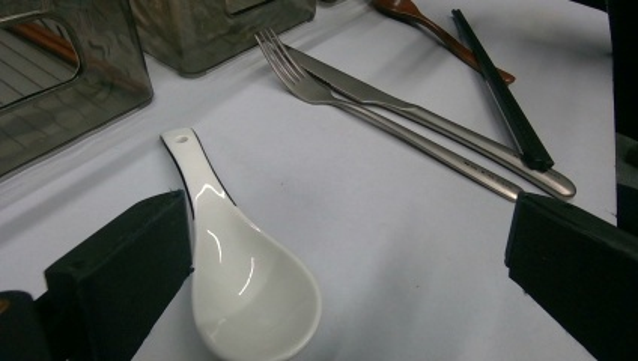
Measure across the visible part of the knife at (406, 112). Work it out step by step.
Actual size ≈ 19.8 cm
Edges: (295, 59), (575, 193)
Size in the image = √((575 - 295)² + (193 - 59)²) = 310 px
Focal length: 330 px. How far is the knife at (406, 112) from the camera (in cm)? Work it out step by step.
Distance = focal length × actual size / size in the image = 330 × 19.8 / 310 = 21.1 cm
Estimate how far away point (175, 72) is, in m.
0.217
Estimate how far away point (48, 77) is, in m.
0.194
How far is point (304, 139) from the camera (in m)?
0.194
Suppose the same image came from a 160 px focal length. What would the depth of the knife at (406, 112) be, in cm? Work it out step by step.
Distance = focal length × actual size / size in the image = 160 × 19.8 / 310 = 10.2 cm
